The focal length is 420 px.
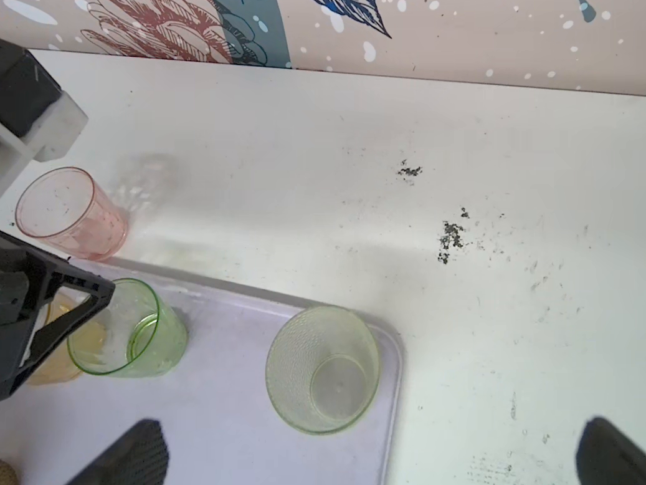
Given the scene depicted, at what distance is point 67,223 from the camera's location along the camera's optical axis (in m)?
0.498

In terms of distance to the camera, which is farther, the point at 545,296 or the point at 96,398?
the point at 96,398

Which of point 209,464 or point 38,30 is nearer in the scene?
point 209,464

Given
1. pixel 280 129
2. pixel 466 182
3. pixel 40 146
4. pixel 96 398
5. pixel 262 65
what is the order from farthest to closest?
pixel 262 65 > pixel 280 129 > pixel 466 182 > pixel 96 398 > pixel 40 146

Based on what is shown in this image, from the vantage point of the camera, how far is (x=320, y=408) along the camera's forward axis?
398 mm

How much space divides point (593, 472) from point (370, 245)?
37.1 centimetres

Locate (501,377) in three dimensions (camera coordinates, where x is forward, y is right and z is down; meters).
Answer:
(0.386, 0.168, 0.116)

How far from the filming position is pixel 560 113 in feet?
1.589

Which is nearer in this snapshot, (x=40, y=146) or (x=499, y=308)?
(x=40, y=146)

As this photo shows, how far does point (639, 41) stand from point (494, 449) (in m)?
0.453

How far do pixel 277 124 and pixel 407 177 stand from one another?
180mm

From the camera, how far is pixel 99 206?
0.439 m

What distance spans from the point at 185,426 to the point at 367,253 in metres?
0.224

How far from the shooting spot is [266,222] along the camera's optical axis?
19.06 inches

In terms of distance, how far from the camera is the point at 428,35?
50.1 cm

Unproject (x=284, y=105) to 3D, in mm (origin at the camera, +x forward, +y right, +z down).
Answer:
(548, -48, -171)

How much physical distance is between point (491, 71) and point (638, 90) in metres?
0.193

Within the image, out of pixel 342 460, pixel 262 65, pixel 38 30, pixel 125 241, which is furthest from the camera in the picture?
pixel 38 30

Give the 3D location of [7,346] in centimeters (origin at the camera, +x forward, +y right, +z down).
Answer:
(20.1, -13.2, 4.0)

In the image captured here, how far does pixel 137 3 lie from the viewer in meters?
0.562

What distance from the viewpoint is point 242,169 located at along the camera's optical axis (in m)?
0.516

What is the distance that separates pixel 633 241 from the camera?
413 millimetres

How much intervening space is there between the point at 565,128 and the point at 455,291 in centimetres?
24.6
